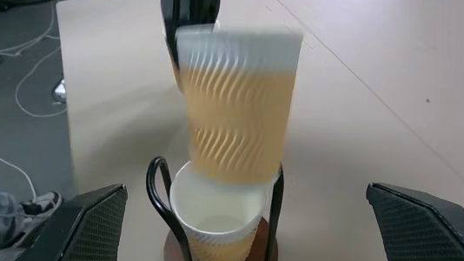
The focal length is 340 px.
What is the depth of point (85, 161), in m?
0.403
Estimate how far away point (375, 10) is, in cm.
60.5
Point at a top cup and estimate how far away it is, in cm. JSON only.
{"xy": [237, 72], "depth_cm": 16.0}
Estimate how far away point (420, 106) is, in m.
0.439
